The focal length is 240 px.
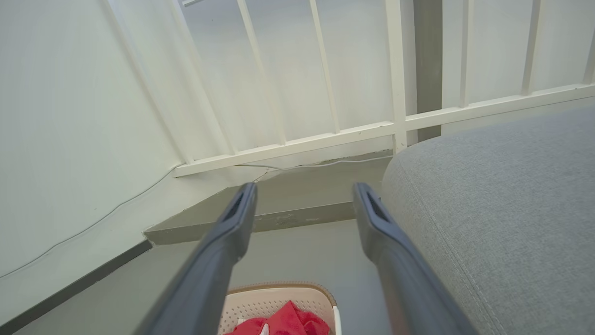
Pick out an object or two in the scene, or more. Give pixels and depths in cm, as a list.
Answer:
- basket (280, 300): 48.9 cm

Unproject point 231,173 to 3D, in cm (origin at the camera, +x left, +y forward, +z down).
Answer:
(29.8, 108.2, 3.1)

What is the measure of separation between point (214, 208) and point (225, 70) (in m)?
0.548

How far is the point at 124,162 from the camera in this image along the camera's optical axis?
2.700ft

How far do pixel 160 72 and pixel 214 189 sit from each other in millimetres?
500

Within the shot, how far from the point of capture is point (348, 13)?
813mm

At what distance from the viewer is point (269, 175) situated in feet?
3.548

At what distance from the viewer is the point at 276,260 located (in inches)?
28.01

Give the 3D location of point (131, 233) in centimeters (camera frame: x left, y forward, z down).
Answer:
(62.9, 88.5, 24.9)

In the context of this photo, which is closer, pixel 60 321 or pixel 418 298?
pixel 418 298

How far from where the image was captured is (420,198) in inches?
13.69

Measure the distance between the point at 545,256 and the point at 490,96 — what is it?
73.7 cm

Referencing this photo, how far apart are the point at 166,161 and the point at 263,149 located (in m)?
0.387

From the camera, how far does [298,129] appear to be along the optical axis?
1.041 meters

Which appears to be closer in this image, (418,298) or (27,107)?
(418,298)

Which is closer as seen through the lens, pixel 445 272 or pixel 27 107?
pixel 445 272

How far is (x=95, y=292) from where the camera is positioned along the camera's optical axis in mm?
788

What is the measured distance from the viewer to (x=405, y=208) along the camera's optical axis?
36.9 centimetres
